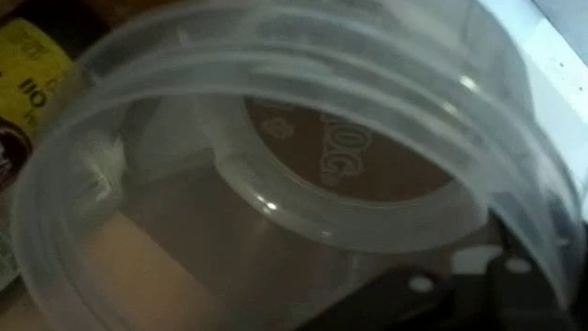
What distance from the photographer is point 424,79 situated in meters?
0.124

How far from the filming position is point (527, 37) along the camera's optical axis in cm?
78.2

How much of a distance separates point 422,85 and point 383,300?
0.129ft

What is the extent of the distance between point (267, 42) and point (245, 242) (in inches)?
3.59

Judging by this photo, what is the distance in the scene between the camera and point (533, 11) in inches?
31.45

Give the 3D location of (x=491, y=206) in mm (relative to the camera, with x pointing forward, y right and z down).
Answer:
(125, 37, 8)

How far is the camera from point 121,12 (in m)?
0.329

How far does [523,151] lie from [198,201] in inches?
4.11

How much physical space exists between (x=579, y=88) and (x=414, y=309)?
772 mm

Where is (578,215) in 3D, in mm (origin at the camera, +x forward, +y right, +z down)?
(138, 60, 11)

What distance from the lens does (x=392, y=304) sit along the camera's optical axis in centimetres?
11.2

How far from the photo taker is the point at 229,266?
0.208m

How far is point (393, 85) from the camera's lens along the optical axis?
0.401ft

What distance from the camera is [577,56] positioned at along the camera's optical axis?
816 mm

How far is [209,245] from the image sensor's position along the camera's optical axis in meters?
0.208

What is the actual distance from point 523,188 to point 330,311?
4.6 centimetres

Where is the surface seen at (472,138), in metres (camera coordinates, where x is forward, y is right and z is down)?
(0.124, 0.033, -0.005)
